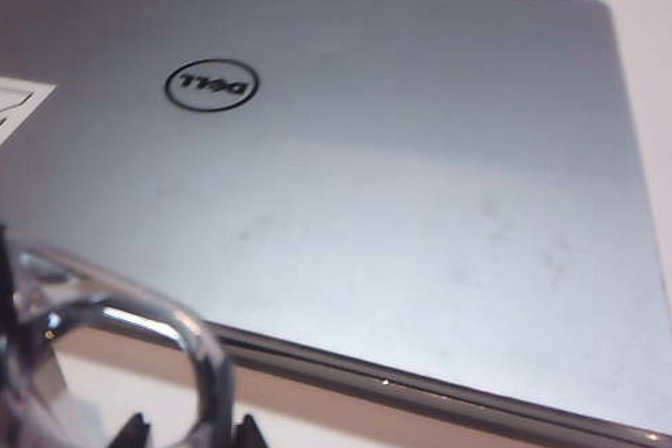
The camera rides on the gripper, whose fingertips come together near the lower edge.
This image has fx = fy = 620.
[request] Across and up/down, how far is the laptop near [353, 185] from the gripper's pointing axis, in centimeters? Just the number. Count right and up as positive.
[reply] (4.1, -2.6)
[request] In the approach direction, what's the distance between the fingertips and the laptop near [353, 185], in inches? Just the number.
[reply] 4.8
